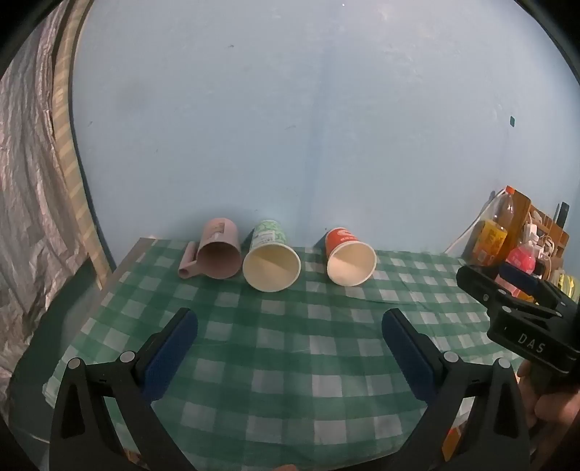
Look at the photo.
So how far away from us is the green paper cup at (271, 262) in this picture? A rough figure will do.
Answer:
35 cm
What's the z-distance of the pink mug at (218, 250) from the camera? A rough figure will do.
Answer:
38 cm
From the viewpoint of this shot, is the checked tablecloth at (290, 362) under 40 cm away?
Answer:
yes
What's the distance from my viewpoint to the spot at (155, 121)? A rough figure will do.
Answer:
31 cm
